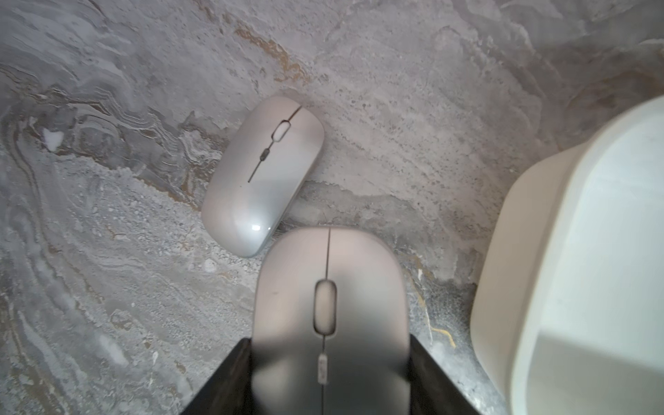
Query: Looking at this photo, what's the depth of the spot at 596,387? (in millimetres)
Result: 143 millimetres
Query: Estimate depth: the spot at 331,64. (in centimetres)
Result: 16.9 centimetres
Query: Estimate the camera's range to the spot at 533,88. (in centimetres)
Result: 15.1 centimetres
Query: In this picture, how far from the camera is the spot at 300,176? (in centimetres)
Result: 15.1 centimetres
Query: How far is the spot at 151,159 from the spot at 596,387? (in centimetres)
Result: 34.2 centimetres
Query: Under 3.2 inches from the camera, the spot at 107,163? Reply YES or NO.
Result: NO
